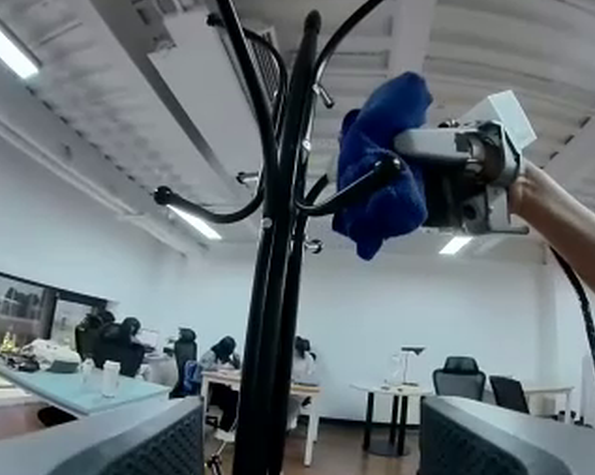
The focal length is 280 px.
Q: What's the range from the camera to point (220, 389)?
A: 274.0 centimetres.
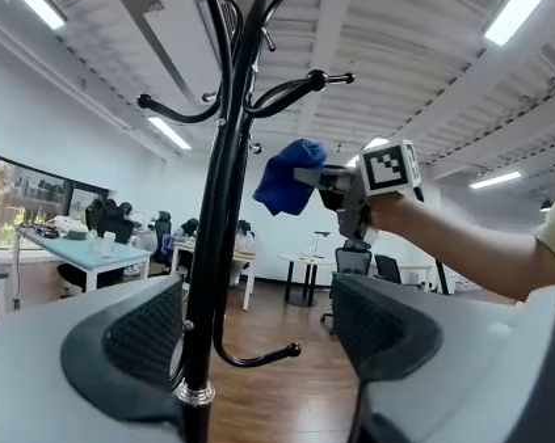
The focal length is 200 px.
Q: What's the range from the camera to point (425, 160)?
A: 386.4 centimetres.
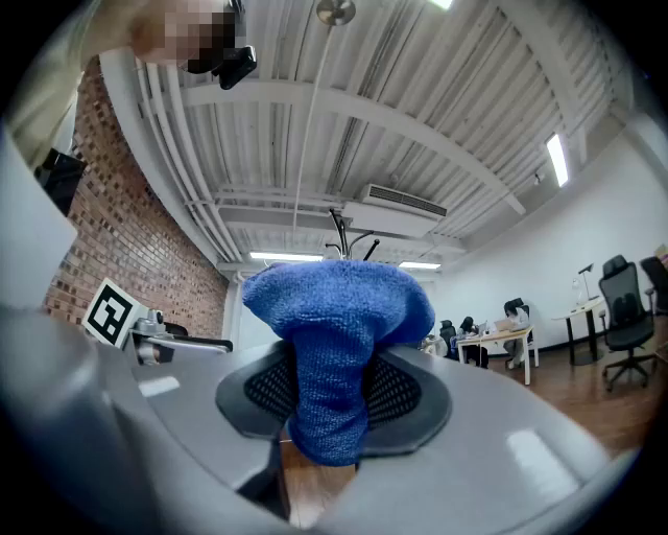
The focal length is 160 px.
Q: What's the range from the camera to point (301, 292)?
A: 7.1 centimetres.
